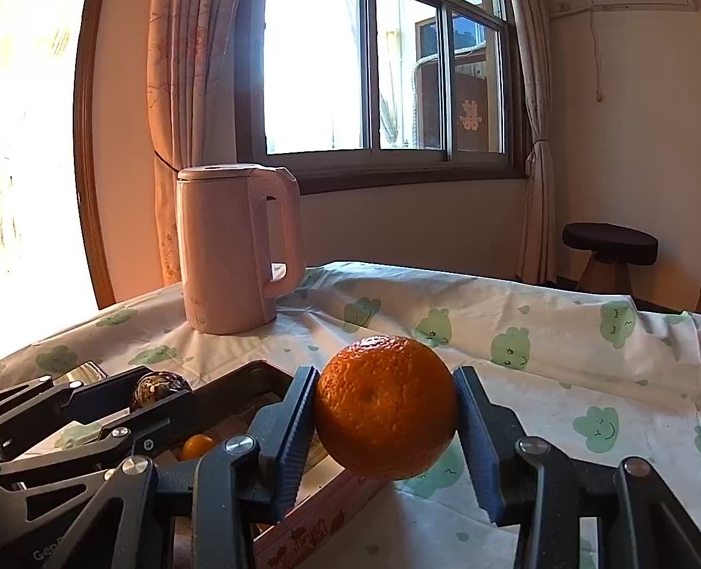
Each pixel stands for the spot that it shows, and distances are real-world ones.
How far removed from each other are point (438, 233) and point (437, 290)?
1.384 metres

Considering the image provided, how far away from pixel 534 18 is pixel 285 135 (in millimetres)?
1800

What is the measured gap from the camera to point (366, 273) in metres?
0.489

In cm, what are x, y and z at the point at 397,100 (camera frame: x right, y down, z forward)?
(20.8, -87.3, 155.1)

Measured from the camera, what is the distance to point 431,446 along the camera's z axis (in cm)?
9.3

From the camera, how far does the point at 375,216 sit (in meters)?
1.498

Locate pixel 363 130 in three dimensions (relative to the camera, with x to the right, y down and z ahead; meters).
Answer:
(0.048, -0.661, 1.459)

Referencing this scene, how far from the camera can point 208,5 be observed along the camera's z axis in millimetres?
782

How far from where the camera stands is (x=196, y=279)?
44.9 cm

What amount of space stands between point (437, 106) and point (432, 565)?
194.3cm

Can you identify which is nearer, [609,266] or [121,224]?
[121,224]

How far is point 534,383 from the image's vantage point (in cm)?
30.9

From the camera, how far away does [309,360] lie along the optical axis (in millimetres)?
391

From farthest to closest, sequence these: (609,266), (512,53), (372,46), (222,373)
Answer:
(512,53)
(609,266)
(372,46)
(222,373)

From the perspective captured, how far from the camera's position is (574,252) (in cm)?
204.1

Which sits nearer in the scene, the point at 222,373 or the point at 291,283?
the point at 222,373

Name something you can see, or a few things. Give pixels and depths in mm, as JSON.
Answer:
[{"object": "white cloth", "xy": [556, 347], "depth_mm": 326}]

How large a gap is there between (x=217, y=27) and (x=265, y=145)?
0.470 m
